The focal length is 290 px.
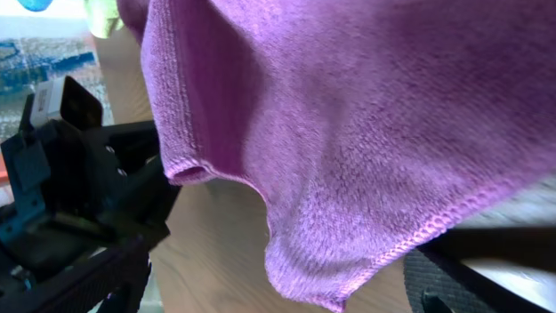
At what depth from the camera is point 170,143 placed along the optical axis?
136mm

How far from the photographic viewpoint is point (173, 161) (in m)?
0.14

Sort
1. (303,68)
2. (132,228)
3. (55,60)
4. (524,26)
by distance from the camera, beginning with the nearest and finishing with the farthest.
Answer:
(524,26) → (303,68) → (132,228) → (55,60)

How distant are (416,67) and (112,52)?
0.53 metres

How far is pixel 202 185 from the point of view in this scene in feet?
0.83

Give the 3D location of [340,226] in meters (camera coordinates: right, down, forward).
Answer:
(0.021, 0.024, 0.099)

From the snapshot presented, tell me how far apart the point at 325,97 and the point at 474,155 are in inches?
2.11

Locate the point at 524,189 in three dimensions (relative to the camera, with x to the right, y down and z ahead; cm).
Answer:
(5.8, 0.8, 6.8)

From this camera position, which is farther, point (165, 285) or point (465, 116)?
point (165, 285)

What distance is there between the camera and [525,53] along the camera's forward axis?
0.06 m

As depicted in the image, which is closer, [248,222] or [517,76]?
[517,76]

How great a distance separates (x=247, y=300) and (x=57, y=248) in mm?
134

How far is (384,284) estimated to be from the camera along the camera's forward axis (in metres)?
0.11

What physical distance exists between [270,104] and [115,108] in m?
0.58

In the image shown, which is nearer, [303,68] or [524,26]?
[524,26]

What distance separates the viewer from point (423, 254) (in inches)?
3.25

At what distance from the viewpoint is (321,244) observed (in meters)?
0.10

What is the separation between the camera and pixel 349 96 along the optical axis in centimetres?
10.0

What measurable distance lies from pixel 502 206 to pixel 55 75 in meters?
1.07

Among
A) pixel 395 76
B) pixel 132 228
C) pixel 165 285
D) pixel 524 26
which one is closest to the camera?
pixel 524 26

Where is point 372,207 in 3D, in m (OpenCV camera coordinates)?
(0.030, 0.016, 0.092)

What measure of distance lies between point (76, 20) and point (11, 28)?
6.13 inches

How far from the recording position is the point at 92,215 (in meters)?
0.16
